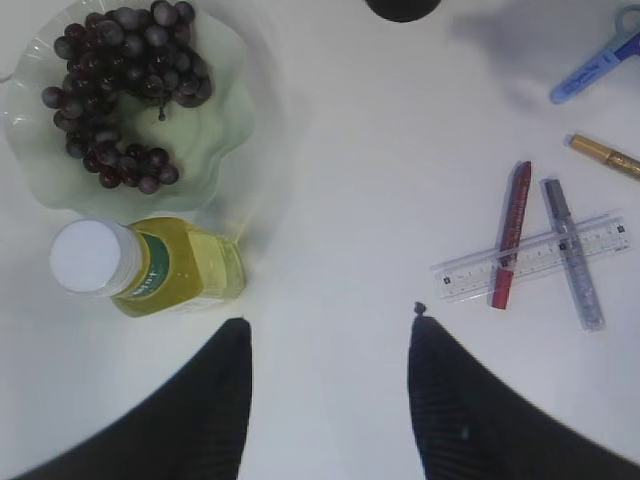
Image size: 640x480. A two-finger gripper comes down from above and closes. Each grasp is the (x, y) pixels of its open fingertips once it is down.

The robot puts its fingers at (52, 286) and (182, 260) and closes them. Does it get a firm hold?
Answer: Yes

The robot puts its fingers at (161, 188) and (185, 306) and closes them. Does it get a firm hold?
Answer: No

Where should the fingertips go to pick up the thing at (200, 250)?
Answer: [[105, 316], [129, 207]]

